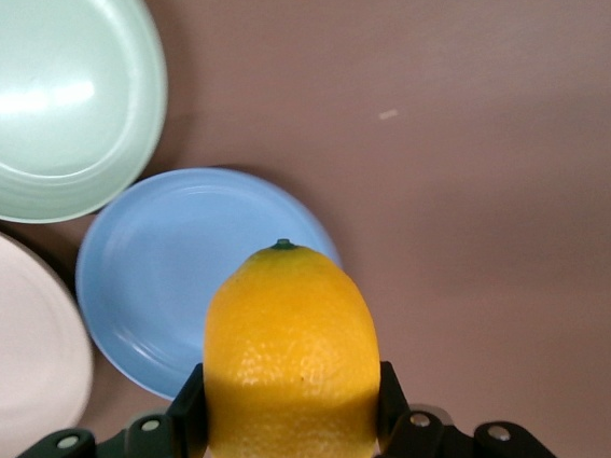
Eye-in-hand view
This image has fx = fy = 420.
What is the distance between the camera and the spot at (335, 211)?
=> around 0.313m
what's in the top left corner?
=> a pale green plate
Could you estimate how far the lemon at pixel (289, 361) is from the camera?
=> around 0.125m
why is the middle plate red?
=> It's not red, it's blue.
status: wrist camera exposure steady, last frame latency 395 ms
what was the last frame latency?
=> 395 ms
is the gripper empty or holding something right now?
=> It's holding something between its jaws.
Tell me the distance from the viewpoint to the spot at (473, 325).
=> around 0.336m
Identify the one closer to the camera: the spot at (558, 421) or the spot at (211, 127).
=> the spot at (211, 127)
